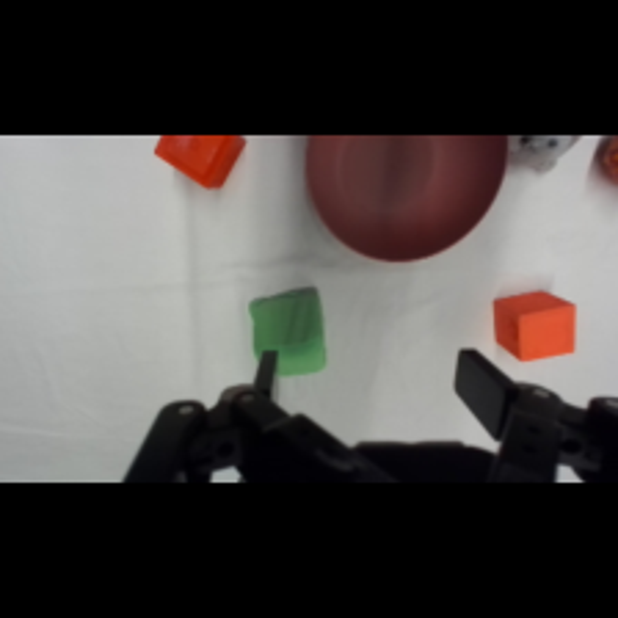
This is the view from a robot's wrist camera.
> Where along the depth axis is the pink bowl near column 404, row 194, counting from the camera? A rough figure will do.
14 in
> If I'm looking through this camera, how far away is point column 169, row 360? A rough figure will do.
17 in
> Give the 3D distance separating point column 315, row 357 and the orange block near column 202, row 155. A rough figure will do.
9 in
